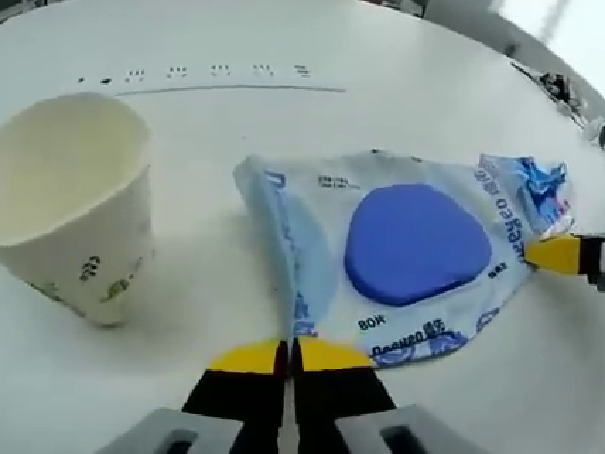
- closest between the table at pixel 253,41 and the white pouch at pixel 393,253: The white pouch
- the spot at 372,188 camera distance: 17.5 cm
- distance camera to the spot at 252,292: 13.8 cm
- the spot at 385,310 distance from lens: 13.8 cm
- viewer distance to the spot at 228,440: 5.4 cm
- more remote of the spot at 300,359 and the spot at 503,365: The spot at 503,365
- estimated 3D distance, the table at pixel 253,41 to the white pouch at pixel 393,253: 30.6 cm
- the spot at 297,14 range from camera: 42.6 cm
